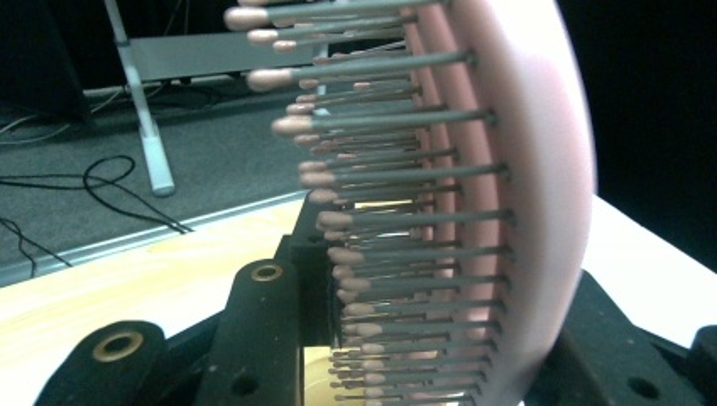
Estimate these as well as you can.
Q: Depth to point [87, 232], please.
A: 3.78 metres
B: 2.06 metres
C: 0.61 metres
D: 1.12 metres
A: D
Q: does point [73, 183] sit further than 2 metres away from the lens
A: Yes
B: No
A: B
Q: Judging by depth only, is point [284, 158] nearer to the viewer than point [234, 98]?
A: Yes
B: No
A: A
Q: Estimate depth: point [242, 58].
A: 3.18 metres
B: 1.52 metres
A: B
